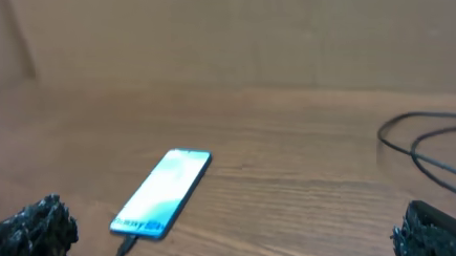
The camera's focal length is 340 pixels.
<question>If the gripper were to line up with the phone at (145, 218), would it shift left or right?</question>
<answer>My answer: left.</answer>
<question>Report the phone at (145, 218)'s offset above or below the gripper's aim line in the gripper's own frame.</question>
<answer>Move the gripper 23.5 centimetres down.</answer>
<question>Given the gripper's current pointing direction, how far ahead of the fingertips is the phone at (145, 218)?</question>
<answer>Around 23.3 centimetres to go.</answer>
